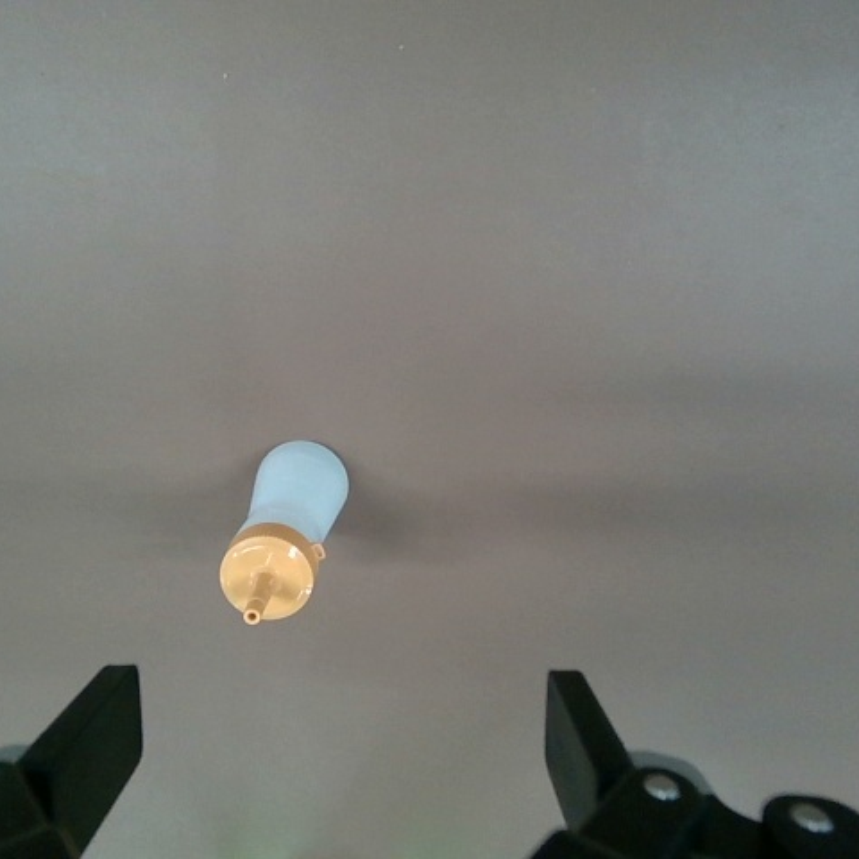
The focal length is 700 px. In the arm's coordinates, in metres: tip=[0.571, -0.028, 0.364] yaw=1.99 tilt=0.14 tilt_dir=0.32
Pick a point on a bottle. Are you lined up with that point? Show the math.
Bottle: at (287, 537)
Where the gripper would land: (381, 389)
Gap right in the picture ≈ -0.051 m
Gap up in the picture ≈ -0.056 m
Picture right, in the arm's axes = (cos(yaw), sin(yaw)) = (cos(1.99), sin(1.99)) = (-0.407, 0.913)
Picture up, in the arm's axes = (-sin(yaw), cos(yaw)) = (-0.913, -0.407)
Move = gap right × picture right + gap up × picture up = -0.051 × (-0.407, 0.913) + (-0.056) × (-0.913, -0.407) = (0.072, -0.024) m
New position = tip + move = (0.571, -0.028) + (0.072, -0.024) = (0.643, -0.052) m
Distance to move = √(0.072² + (-0.024)²) = 0.076 m
Lined up (within 0.02 m)? 0.076 ≥ 0.02, so no
